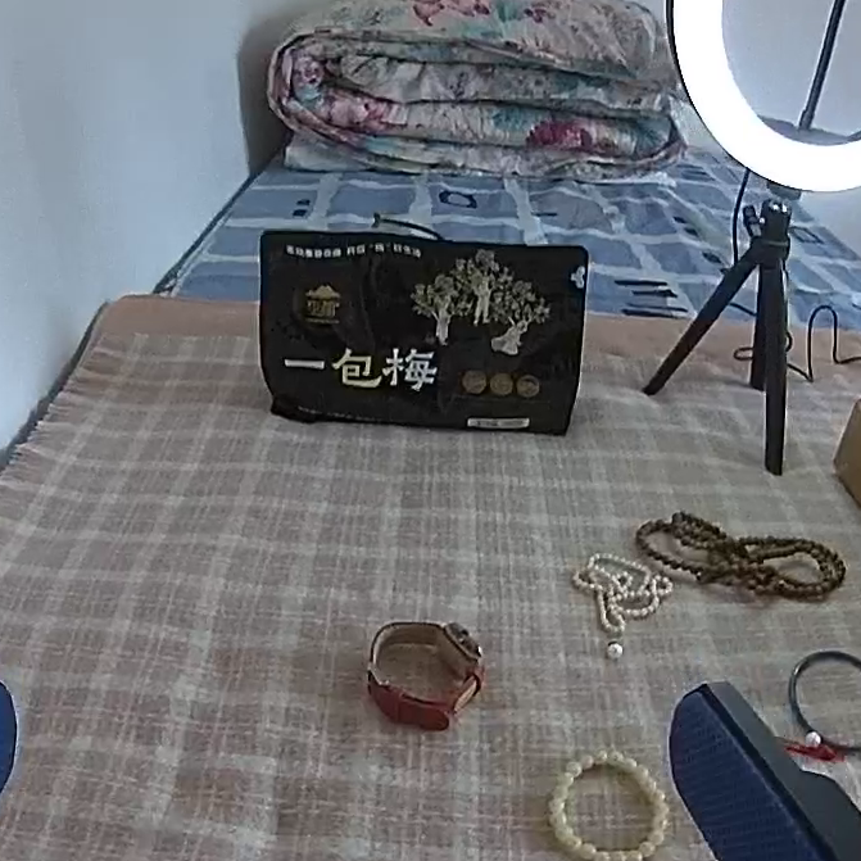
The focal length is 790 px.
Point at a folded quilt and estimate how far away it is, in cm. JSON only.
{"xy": [474, 77], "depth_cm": 118.8}
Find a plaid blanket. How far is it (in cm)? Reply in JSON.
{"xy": [203, 574], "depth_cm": 46.3}
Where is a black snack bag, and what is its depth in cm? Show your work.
Position in the image: (422, 348)
Edge pixels: (258, 320), (583, 340)
Apparent size = √((583 - 258)² + (340 - 320)²) = 326 px
Physical size ≈ 23.7 cm
Distance from the camera = focal length · physical size / apparent size = 790 · 23.7 / 326 = 57.4 cm
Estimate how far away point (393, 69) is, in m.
1.18
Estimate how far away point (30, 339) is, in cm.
61.4
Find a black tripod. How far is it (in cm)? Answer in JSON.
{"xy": [771, 295], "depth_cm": 52.7}
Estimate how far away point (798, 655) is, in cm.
39.1
